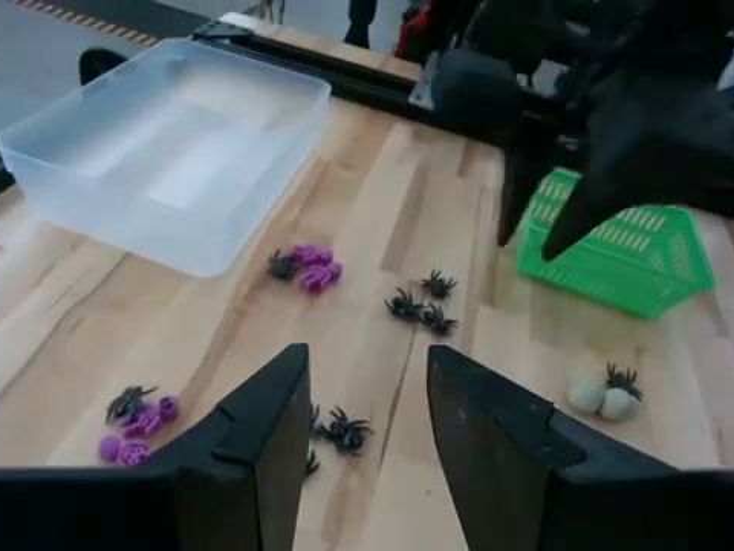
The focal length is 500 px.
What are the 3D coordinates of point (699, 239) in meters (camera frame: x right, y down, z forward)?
(0.285, -0.031, 0.448)

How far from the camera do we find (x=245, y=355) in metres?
0.329

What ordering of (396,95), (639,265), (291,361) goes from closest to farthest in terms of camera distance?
(291,361) → (639,265) → (396,95)

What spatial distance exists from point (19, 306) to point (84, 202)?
8.5 centimetres

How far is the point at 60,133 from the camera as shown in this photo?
38.6cm

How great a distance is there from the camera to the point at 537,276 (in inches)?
17.66

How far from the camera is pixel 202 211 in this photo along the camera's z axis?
418 millimetres

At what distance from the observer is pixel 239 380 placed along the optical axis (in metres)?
0.315

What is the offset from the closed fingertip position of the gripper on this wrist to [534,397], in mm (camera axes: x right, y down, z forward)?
(26, -1, -28)

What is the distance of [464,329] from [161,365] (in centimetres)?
22.3

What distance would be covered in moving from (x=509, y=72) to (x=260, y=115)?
0.351 metres

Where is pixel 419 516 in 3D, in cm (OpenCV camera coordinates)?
(2.9, 13.6, 28.1)

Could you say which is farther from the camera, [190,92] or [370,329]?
[190,92]

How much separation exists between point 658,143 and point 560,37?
8.9cm

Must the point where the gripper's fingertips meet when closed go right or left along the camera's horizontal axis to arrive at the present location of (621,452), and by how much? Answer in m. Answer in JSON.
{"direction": "right", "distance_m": 0.031}

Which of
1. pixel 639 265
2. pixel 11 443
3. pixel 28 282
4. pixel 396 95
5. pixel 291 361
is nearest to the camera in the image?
pixel 291 361

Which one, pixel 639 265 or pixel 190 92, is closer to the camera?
pixel 639 265

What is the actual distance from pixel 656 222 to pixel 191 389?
44.6 centimetres

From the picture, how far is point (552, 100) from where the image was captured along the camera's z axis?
0.893 ft

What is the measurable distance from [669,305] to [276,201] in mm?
345

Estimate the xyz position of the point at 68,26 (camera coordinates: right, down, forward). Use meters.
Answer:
(-1.557, -1.296, 2.442)

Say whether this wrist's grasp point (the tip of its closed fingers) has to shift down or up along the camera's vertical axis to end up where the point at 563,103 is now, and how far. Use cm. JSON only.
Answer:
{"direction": "up", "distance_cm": 11.1}

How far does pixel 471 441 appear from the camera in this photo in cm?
8.3

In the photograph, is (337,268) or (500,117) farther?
(337,268)

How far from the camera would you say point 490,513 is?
0.077 metres

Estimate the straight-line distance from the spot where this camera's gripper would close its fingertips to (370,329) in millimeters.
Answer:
261

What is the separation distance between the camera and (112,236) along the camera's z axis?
14.25 inches
